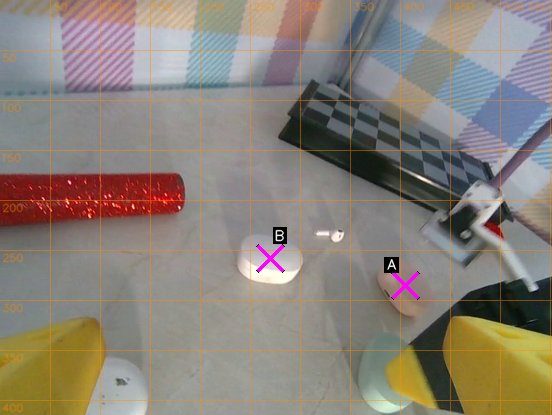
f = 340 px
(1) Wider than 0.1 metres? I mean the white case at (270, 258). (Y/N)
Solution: N
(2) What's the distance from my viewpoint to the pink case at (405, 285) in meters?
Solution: 0.337 metres
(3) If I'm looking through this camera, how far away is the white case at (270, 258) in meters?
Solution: 0.299 metres
